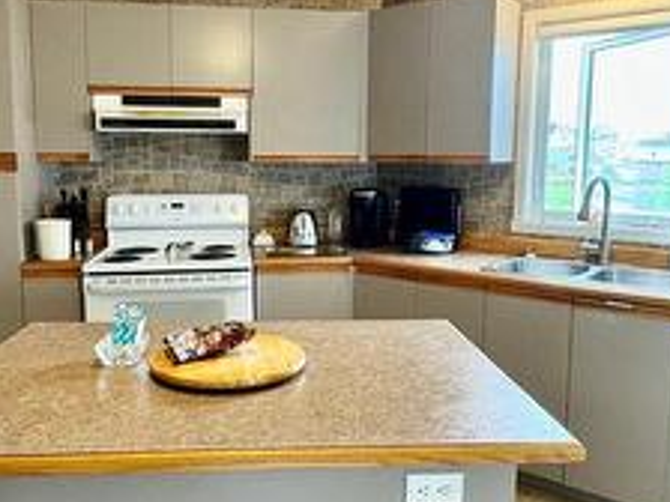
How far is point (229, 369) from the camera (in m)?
1.415
